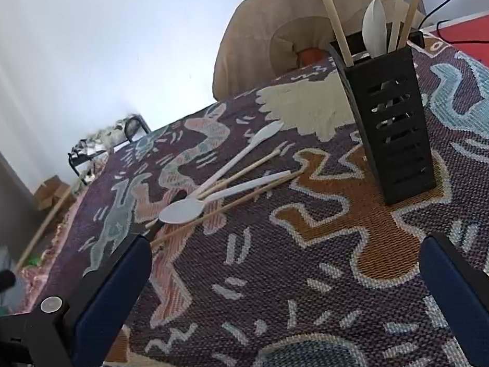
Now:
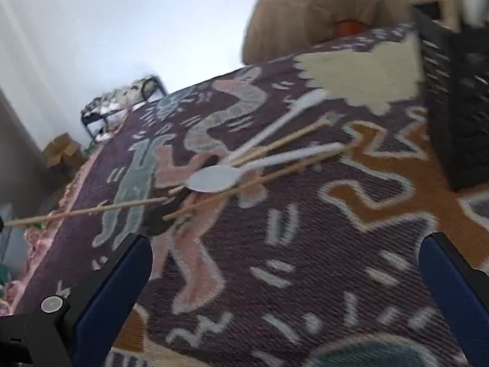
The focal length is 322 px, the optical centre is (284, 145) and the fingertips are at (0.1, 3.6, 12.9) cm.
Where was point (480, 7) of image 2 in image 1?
[384, 37]
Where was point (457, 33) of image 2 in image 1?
[351, 68]
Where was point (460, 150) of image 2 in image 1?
[383, 168]
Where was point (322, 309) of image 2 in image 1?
[268, 316]
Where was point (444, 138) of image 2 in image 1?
[371, 159]
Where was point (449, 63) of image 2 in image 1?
[353, 95]
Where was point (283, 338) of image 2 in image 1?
[236, 341]
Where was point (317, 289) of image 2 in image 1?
[265, 299]
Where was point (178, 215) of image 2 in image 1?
[153, 244]
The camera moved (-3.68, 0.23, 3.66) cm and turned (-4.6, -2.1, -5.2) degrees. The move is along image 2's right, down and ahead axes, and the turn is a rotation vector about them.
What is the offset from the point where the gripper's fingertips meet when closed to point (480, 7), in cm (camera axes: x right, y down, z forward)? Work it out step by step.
Same point in image 1: (384, 37)
Lens distortion: too large to triangulate
Depth by eye ~ 14.2 cm
Right of the camera ~ 10.9 cm
Down from the camera ~ -7.6 cm
Offset = (right, down, depth) - fingertips = (10.9, -7.6, 14.2) - (0.1, 3.6, 12.9) = (10.8, -11.2, 1.3) cm
Is that point where the fingertips would close? no
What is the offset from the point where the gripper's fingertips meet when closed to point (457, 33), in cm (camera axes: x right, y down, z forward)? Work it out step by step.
Same point in image 1: (351, 68)
Lens distortion: too large to triangulate
Depth by eye ~ 14.7 cm
Right of the camera ~ 9.3 cm
Down from the camera ~ -6.0 cm
Offset = (right, down, depth) - fingertips = (9.3, -6.0, 14.7) - (0.1, 3.6, 12.9) = (9.2, -9.6, 1.8) cm
Is that point where the fingertips would close? no
